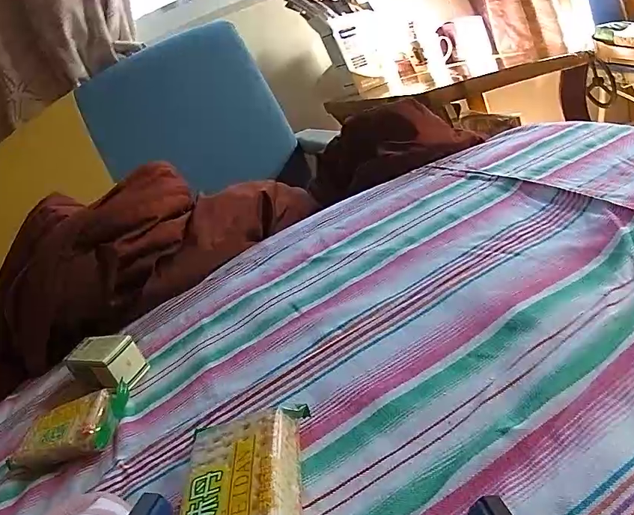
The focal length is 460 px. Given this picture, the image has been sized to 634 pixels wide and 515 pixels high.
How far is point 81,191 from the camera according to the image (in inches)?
34.65

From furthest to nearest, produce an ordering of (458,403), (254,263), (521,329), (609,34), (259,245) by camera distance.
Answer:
1. (609,34)
2. (259,245)
3. (254,263)
4. (521,329)
5. (458,403)

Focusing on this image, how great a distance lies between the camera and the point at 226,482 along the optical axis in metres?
0.165

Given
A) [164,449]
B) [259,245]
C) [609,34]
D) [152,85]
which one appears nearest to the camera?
[164,449]

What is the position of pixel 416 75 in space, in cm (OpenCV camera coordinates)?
(26.6, -51.8, 119.1)

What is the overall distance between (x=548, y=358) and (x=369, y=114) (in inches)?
15.24

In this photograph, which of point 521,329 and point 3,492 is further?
point 3,492

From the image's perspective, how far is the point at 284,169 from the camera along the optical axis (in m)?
0.977

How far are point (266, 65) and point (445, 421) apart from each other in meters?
1.244

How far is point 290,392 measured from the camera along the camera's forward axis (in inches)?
9.24

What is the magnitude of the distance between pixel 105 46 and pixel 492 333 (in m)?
1.092

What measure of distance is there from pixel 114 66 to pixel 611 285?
1.041m

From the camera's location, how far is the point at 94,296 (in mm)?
385

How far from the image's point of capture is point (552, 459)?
13.6cm

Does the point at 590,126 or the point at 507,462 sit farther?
the point at 590,126

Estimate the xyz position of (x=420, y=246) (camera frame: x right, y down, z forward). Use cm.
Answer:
(7.2, -0.9, 32.2)

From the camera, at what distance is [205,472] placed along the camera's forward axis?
176 millimetres

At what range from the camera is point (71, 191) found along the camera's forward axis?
87.7 cm

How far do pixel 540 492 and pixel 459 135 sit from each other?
443 millimetres

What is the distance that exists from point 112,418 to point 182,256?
18.8 cm

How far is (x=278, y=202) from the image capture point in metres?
0.498

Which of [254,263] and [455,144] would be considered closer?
[254,263]

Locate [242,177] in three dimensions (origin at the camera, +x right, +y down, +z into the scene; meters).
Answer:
(-0.153, -0.173, 0.954)
